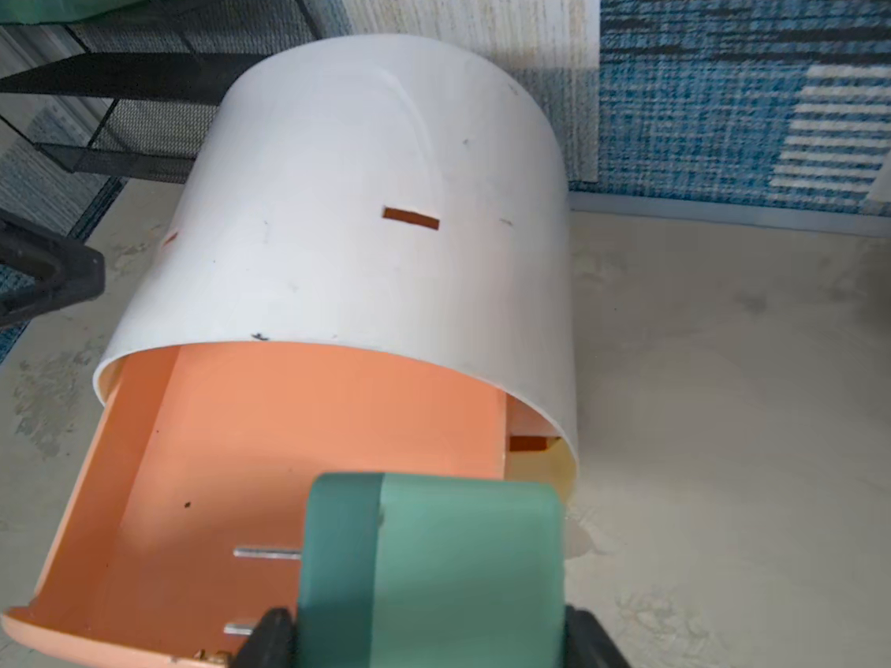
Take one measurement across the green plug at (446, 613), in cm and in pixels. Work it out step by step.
Real span: about 4.0 cm
Endpoints: (297, 610), (565, 616)
Span in the image = sqrt((565 - 297)^2 + (616 - 610)^2) = 268 px
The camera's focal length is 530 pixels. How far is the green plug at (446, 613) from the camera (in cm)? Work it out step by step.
Depth = focal length * real span / span in the image = 530 * 4.0 / 268 = 7.9 cm
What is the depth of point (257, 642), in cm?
8.0
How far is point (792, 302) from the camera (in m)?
0.401
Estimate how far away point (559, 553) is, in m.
0.082
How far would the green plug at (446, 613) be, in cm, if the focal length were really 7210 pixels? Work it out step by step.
Depth = focal length * real span / span in the image = 7210 * 4.0 / 268 = 107.6 cm
